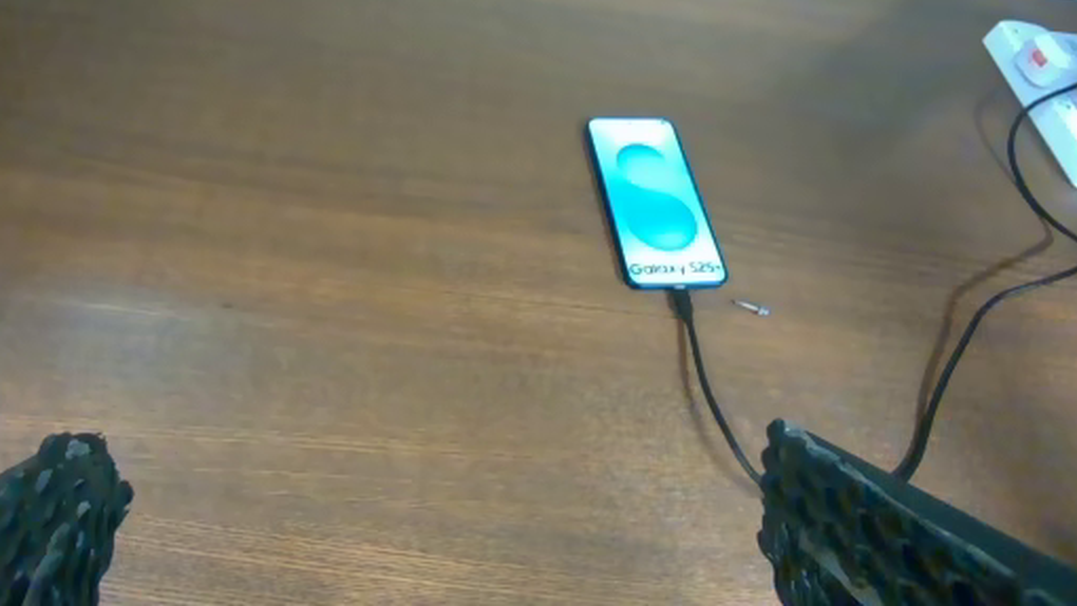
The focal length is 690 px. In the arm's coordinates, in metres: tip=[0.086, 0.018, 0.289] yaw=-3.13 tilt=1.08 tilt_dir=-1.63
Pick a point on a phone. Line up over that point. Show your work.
Phone: pixel (653, 205)
Going straight down, the gripper lands: below the image
Error right in the image ~ 0.195 m
Error up in the image ~ 0.283 m
Image right, in the arm's axes = (cos(yaw), sin(yaw)) = (cos(-3.13), sin(-3.13)) = (-1.000, -0.012)
Image up, in the arm's axes = (-sin(yaw), cos(yaw)) = (0.012, -1.000)
Move = error right * image right + error up * image up = 0.195 * (-1.000, -0.012) + 0.283 * (0.012, -1.000) = (-0.192, -0.285) m
Target = tip + move = (0.086, 0.018) + (-0.192, -0.285) = (-0.106, -0.267) m
Length of the move = sqrt((-0.192)**2 + (-0.285)**2) = 0.344 m
Lined up already (within 0.02 m)? 0.344 >= 0.02, so no
